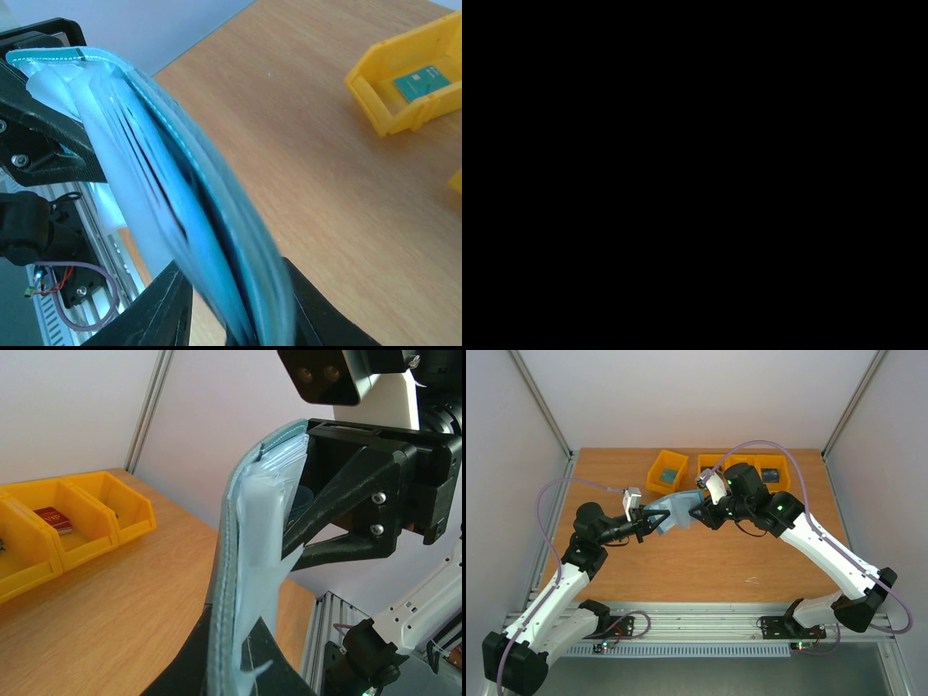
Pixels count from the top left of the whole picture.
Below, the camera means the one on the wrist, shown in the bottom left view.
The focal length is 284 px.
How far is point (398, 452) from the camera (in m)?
0.136
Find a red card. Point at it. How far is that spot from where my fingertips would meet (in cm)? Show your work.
Where the fingertips would meet: at (230, 620), depth: about 9.5 cm
Red card: at (52, 517), depth: about 54.0 cm
Ahead = object depth - fingertip depth = 54.0 - 9.5 = 44.5 cm
Right of the fingertips: about -34.1 cm
Down from the fingertips: about -4.0 cm
Total distance = sqrt(ahead^2 + right^2 + down^2) = sqrt(44.5^2 + (-34.1)^2 + (-4.0)^2) = 56.2 cm
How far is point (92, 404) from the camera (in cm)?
67.5
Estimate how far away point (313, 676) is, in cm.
52.1
